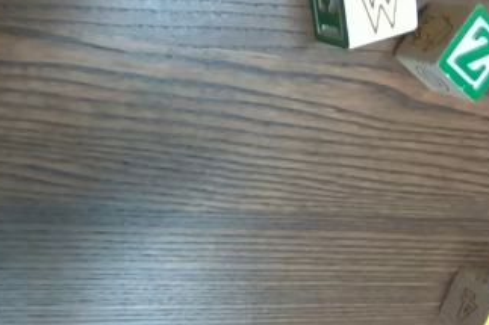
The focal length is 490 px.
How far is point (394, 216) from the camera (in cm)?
25.9
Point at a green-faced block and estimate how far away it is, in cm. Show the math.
Pixel: (457, 50)
Edge pixels: (429, 87), (485, 8)
Size in pixels = √((485 - 429)² + (87 - 8)²) = 97 px
Actual size ≈ 4.0 cm
Distance = focal length · actual size / size in pixels = 490 · 4.0 / 97 = 20.2 cm
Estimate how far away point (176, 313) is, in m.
0.242
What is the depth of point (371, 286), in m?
0.270
